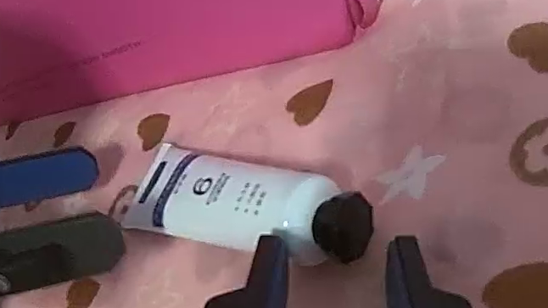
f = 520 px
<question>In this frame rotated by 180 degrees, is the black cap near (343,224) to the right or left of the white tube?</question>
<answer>left</answer>
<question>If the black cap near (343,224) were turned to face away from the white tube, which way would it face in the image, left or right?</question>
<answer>right</answer>
